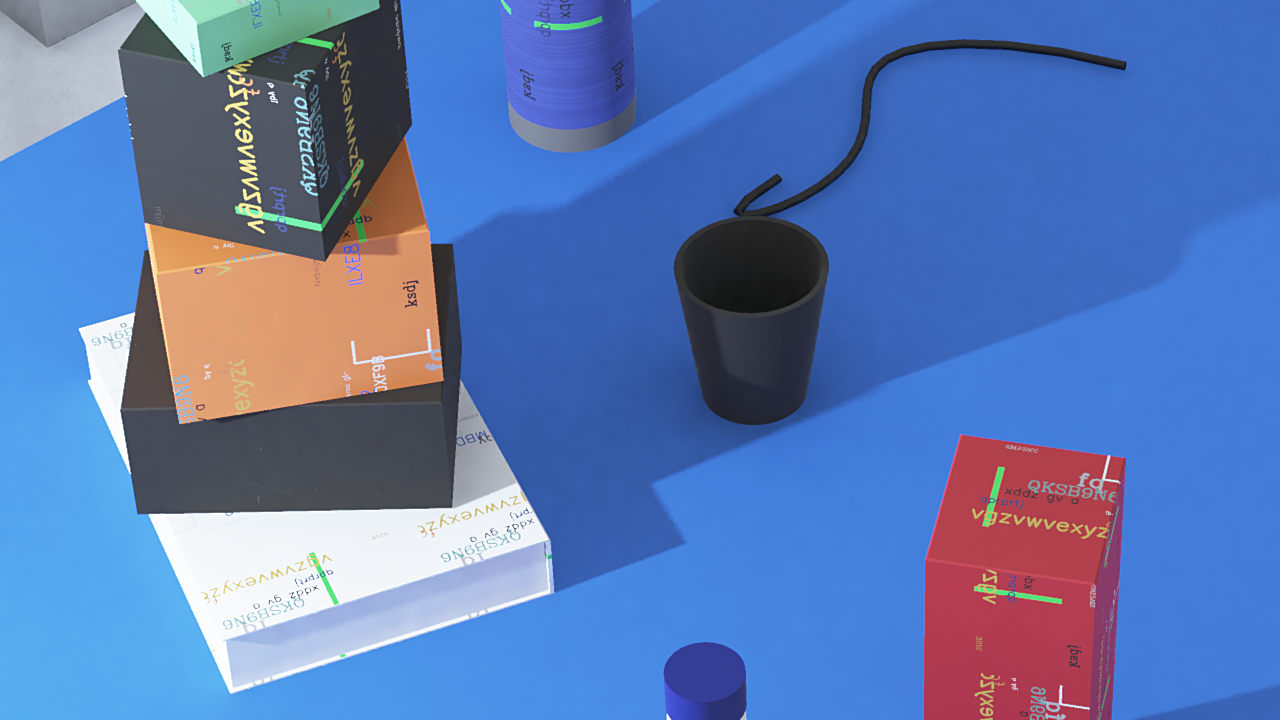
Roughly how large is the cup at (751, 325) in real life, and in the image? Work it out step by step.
True size ≈ 9.7 cm
Endpoints: (751, 216), (751, 424)
Apparent size = 424 − 216 = 208 px
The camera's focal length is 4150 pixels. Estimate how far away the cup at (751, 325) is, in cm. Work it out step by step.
Distance = focal length × true size / apparent size = 4150 × 9.7 / 208 = 193.5 cm
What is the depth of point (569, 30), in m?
2.049
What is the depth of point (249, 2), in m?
1.690
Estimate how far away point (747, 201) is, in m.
2.061
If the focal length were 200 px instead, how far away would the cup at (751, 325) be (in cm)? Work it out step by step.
Distance = focal length × true size / apparent size = 200 × 9.7 / 208 = 9.3 cm
